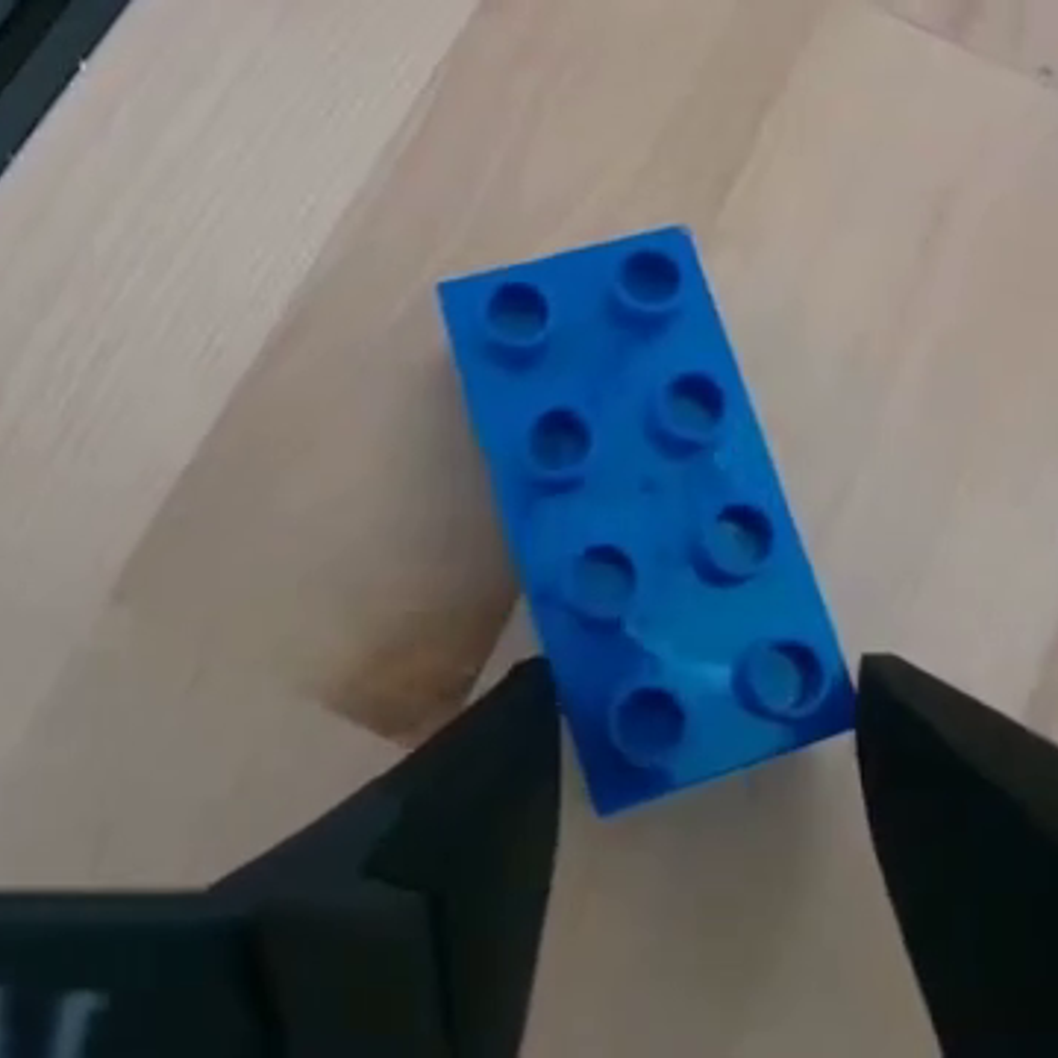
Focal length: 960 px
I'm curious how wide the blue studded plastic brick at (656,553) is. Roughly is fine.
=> roughly 30 millimetres
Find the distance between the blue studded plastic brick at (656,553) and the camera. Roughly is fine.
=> roughly 105 millimetres
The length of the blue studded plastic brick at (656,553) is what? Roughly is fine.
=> roughly 61 millimetres
